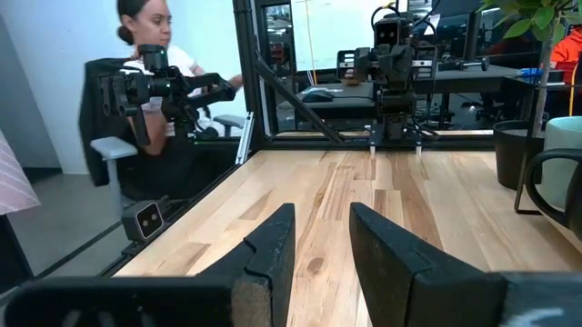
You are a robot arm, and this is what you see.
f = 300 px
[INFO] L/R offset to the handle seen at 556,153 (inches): right 10
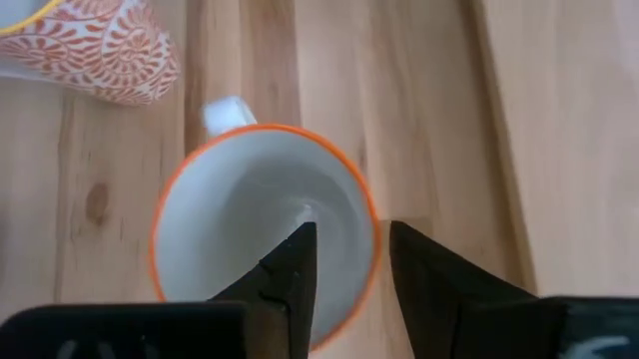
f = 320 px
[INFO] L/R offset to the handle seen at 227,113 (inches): left 3
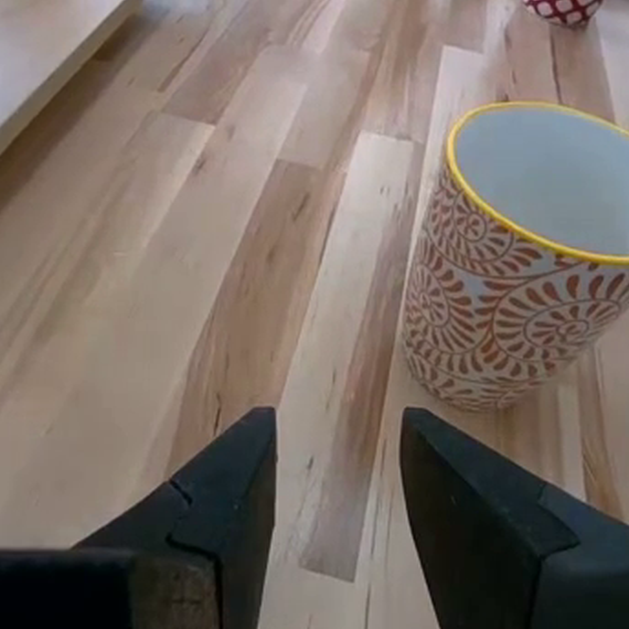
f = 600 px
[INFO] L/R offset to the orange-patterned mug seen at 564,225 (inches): right 4
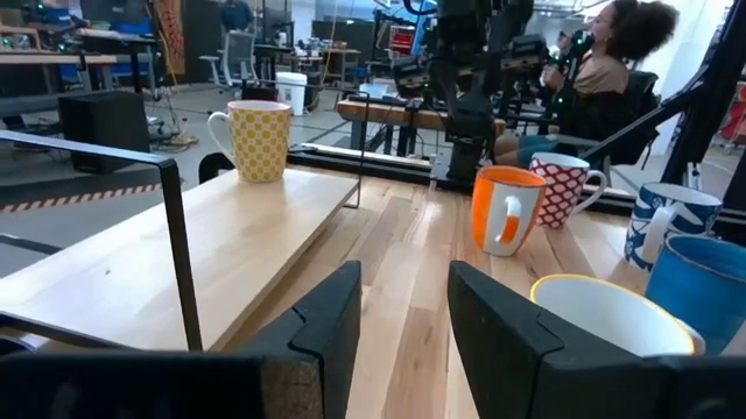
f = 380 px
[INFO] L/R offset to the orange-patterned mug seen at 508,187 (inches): right 6
